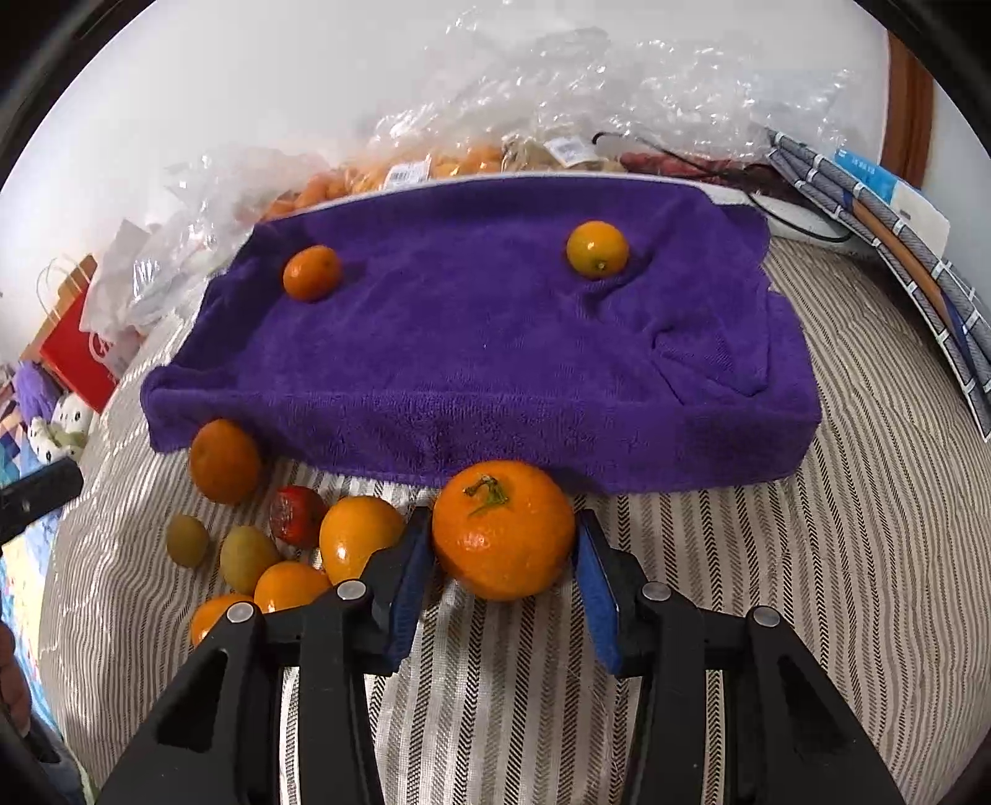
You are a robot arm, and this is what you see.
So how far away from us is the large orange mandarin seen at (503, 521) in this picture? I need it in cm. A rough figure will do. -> 10 cm
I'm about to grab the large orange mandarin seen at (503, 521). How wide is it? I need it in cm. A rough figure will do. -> 4 cm
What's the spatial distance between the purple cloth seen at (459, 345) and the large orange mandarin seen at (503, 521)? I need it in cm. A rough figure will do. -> 11 cm
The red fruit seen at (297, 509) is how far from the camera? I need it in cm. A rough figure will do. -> 12 cm
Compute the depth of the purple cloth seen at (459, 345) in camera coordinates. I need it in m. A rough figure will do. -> 0.18 m
